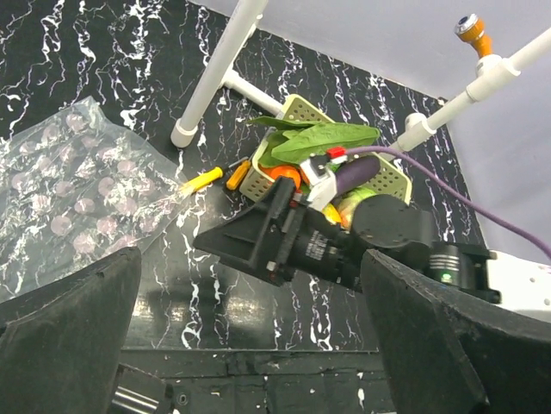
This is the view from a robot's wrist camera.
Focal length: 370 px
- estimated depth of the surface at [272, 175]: 0.593 meters
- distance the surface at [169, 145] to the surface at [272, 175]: 0.180 meters
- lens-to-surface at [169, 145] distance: 0.611 meters
